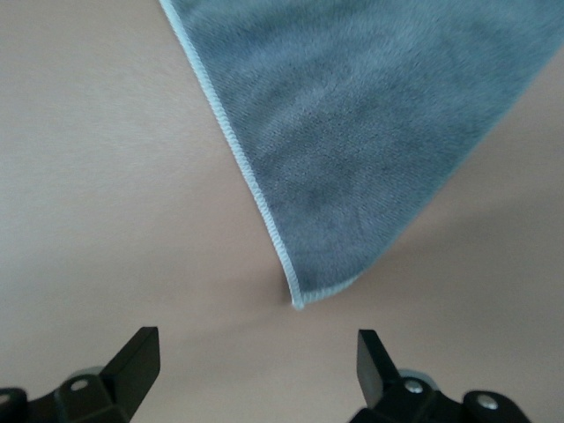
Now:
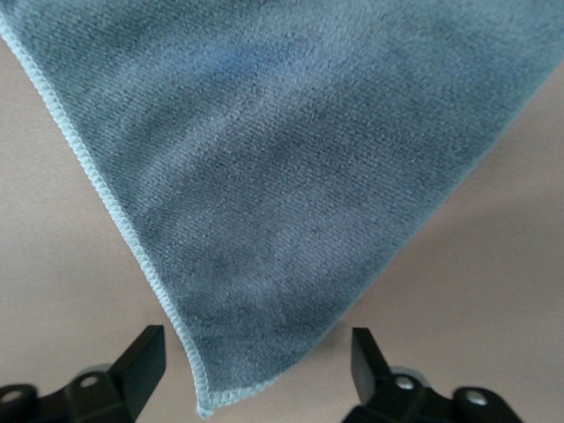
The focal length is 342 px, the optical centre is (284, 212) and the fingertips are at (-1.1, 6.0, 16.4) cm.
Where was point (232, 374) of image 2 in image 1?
[317, 279]
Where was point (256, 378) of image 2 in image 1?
[337, 279]
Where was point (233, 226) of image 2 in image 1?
[324, 167]
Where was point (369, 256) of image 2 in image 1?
[424, 184]
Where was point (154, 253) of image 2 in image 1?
[266, 186]
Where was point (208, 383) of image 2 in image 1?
[299, 286]
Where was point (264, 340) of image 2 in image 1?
[343, 250]
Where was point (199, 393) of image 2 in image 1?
[293, 293]
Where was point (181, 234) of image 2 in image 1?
[286, 173]
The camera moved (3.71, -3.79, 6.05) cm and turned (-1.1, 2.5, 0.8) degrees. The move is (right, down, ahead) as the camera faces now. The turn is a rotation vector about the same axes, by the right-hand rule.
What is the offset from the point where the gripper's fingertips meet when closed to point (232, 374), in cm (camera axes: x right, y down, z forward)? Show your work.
Match in image 1: (317, 279)
Lens distortion: small
Without the rotation = (317, 279) rotated by (1.1, -2.5, -0.8) degrees = (303, 272)
Disparity in y = 272 − 374 = -102 px
Pixels from centre = 272 − 212 = 60 px
Depth = (focal length × move down − pixels from centre × move ahead) / disparity = (342 × (-3.79) − 60 × 6.05) / (-102) = (-1296.18 − 363) / (-102) = -1659.18 / (-102) = 16.3 cm
Right of the camera = (x − centre x) × depth / focal length = (232 − 284) × 16.3 / 342 = -2.5 cm
Down from the camera = (y − centre y) × depth / focal length = (374 − 212) × 16.3 / 342 = 7.7 cm
From the fingertips = (right, down, depth) − fingertips = (-2.5, 7.7, 16.3) − (-1.1, 6.0, 16.4) = (-1.4, 1.7, -0.1) cm
Between the fingers? maybe
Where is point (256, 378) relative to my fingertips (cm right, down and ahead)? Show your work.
Match in image 1: (337, 279)
Lens distortion: small
Without the rotation = (337, 279) rotated by (1.1, -2.5, -0.8) degrees = (323, 271)
Disparity in y = 271 − 378 = -107 px
Pixels from centre = 271 − 212 = 59 px
Depth = (focal length × move down − pixels from centre × move ahead) / disparity = (342 × (-3.79) − 59 × 6.05) / (-107) = (-1296.18 − 356.95) / (-107) = -1653.13 / (-107) = 15.4 cm
Right of the camera = (x − centre x) × depth / focal length = (256 − 284) × 15.4 / 342 = -1.3 cm
Down from the camera = (y − centre y) × depth / focal length = (378 − 212) × 15.4 / 342 = 7.5 cm
From the fingertips = (right, down, depth) − fingertips = (-1.3, 7.5, 15.4) − (-1.1, 6.0, 16.4) = (-0.2, 1.5, -1.0) cm
Between the fingers? maybe
